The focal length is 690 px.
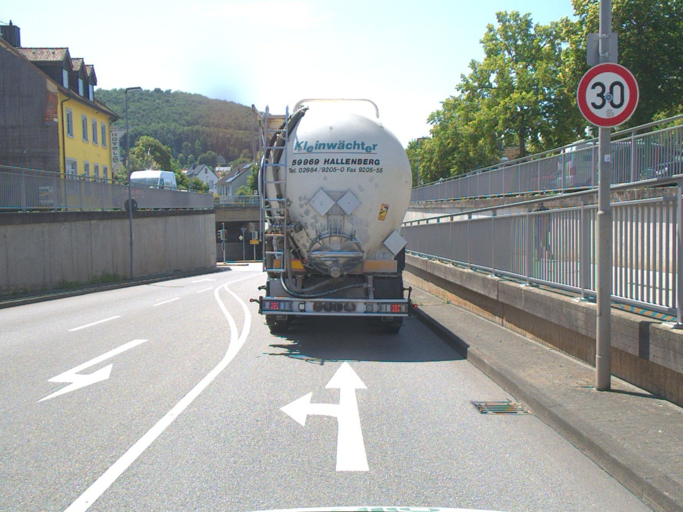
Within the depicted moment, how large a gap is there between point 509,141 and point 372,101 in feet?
83.2

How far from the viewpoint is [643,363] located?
687cm

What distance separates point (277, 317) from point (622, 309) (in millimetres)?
6443

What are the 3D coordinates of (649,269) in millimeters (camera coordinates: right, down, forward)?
(3083, 131, 6874)

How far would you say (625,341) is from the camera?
706 cm

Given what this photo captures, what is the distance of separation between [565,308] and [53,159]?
1666 inches

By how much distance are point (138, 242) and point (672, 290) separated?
3018cm

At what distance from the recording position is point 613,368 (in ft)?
24.9

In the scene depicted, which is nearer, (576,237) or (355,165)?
(576,237)

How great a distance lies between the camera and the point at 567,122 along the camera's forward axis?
3281 cm

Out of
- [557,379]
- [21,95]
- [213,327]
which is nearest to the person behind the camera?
[557,379]

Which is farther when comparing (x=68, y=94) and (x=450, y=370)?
(x=68, y=94)

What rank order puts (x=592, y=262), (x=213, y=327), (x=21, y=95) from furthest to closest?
(x=21, y=95) > (x=213, y=327) > (x=592, y=262)

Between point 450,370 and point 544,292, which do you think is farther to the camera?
point 544,292

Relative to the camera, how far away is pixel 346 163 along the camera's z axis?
10475mm

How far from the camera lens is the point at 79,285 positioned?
25.5m

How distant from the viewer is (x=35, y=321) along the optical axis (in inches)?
575

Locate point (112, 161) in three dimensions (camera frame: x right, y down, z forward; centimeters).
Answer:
(-1857, -734, 5615)

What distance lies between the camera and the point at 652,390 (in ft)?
21.9

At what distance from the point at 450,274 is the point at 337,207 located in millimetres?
7905

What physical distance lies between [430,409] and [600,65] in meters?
3.56

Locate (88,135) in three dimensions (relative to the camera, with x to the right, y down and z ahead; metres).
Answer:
(-18.55, -8.42, 50.63)

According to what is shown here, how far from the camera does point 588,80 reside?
6.63 m
